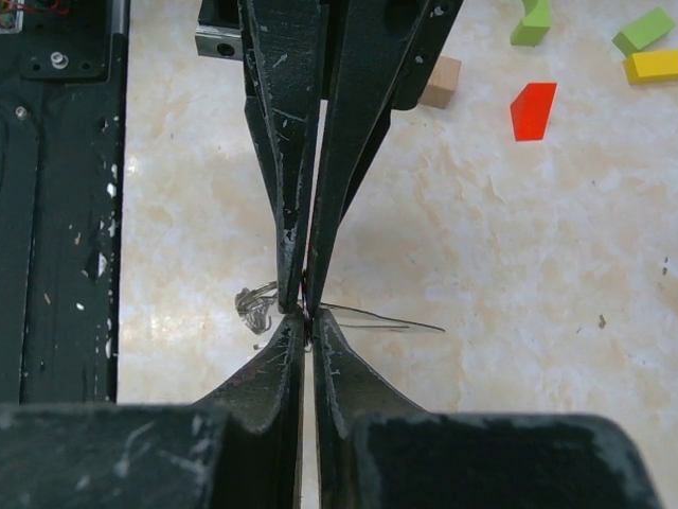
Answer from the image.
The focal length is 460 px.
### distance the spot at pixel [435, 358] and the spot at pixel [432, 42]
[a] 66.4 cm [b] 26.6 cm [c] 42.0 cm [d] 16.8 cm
b

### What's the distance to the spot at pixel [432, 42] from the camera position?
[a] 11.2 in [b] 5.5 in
b

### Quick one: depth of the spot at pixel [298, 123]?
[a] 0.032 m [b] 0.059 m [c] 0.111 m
c

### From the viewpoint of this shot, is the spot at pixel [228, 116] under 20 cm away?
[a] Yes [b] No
b

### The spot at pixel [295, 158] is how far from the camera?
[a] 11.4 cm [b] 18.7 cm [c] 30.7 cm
a

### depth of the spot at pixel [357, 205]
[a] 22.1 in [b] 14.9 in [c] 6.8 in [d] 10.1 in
b

